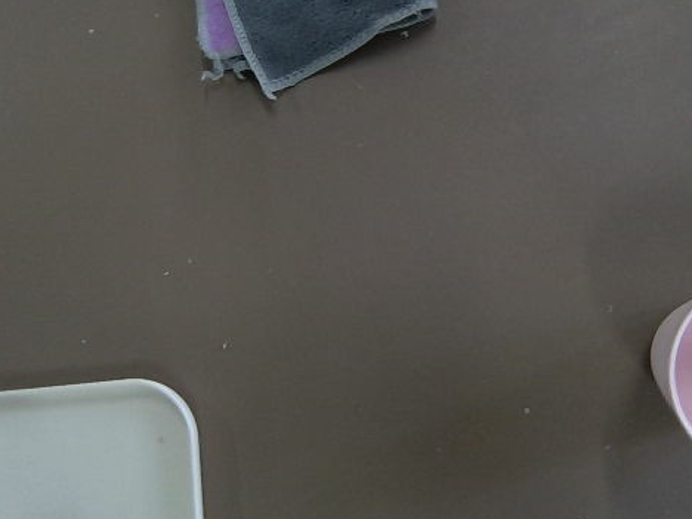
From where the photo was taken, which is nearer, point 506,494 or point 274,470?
point 506,494

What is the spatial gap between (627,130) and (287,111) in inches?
7.13

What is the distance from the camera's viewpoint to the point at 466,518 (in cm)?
34.5

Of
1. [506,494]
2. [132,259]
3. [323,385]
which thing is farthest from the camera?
[132,259]

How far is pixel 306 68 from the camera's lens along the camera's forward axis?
37.6 centimetres

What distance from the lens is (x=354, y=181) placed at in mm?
370

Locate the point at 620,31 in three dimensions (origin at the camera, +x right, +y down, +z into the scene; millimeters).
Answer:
(141, -118, 344)

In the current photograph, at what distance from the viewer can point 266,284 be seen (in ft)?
1.238

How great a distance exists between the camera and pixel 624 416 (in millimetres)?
332

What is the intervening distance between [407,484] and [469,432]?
0.042 meters

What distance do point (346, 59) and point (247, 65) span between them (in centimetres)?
5.5

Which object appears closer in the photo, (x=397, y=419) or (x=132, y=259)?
(x=397, y=419)

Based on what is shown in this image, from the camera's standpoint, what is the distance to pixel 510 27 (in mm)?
356

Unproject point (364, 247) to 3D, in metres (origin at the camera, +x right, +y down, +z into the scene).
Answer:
(0.010, -0.006, 0.366)

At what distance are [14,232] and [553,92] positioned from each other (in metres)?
0.317

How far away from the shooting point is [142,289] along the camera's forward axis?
0.394 meters

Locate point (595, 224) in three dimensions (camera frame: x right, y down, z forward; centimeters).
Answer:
(12.7, -1.8, 34.0)

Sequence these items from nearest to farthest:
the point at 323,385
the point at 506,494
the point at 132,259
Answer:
the point at 506,494
the point at 323,385
the point at 132,259

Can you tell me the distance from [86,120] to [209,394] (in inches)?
6.89

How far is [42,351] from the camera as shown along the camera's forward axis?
40.4 centimetres

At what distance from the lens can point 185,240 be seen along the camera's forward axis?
0.390m

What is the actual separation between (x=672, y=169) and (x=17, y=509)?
402mm

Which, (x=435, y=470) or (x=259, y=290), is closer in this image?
(x=435, y=470)
